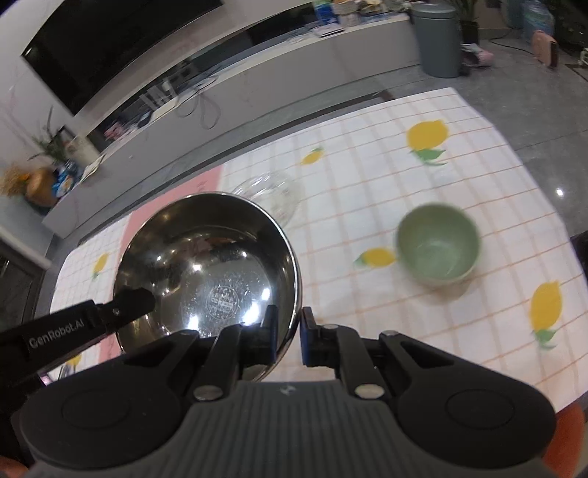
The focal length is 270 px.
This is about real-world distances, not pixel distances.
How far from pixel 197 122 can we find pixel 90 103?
898 millimetres

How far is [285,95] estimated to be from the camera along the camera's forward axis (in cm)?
137.2

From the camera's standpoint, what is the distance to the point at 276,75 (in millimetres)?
1263

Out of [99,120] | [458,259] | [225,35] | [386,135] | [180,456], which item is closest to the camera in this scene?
[180,456]

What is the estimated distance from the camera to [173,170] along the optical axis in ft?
5.089

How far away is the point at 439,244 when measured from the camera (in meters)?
0.297

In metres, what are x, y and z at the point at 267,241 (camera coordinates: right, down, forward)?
(-0.014, -0.004, 0.164)

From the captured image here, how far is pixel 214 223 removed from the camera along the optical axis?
17.5 centimetres

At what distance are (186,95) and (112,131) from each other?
2.349 ft

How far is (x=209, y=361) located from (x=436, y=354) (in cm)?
6.6

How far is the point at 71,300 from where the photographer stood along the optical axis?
600 mm

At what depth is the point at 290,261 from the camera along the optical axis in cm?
14.6

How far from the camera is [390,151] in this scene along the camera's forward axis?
16.36 inches

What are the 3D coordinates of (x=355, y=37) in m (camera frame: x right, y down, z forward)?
(0.341, -1.093, 1.101)

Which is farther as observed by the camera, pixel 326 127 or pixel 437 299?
pixel 326 127

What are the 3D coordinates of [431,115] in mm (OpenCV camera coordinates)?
(264, -246, 424)

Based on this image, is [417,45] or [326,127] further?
[417,45]

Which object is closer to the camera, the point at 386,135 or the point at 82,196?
the point at 386,135

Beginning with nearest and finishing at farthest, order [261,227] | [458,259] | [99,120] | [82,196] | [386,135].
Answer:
[261,227] → [458,259] → [386,135] → [99,120] → [82,196]

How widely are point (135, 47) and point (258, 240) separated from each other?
5.511 feet

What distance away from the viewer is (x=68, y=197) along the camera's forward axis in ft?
5.355

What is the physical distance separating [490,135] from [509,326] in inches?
12.62

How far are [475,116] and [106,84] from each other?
6.387 ft
